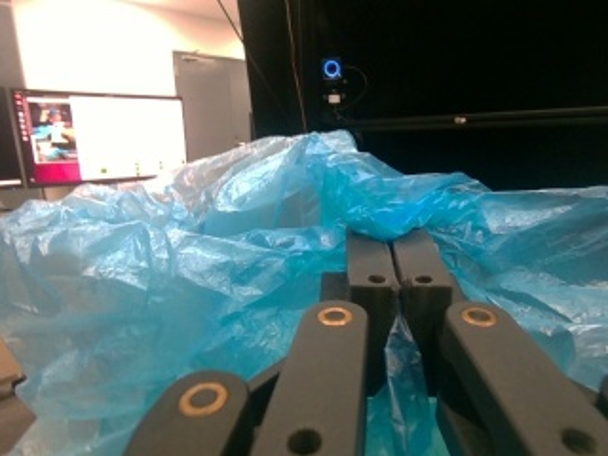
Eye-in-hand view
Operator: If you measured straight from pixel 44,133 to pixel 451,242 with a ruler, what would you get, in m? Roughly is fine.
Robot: I get 1.81 meters.
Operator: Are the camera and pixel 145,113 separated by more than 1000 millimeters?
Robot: Yes.
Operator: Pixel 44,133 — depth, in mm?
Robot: 1599 millimeters.
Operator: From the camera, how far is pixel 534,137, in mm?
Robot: Approximately 1059 millimeters.
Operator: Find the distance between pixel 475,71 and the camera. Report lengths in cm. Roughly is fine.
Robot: I'd estimate 118 centimeters.
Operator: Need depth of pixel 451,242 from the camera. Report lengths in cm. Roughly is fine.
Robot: Estimated at 13 centimeters.
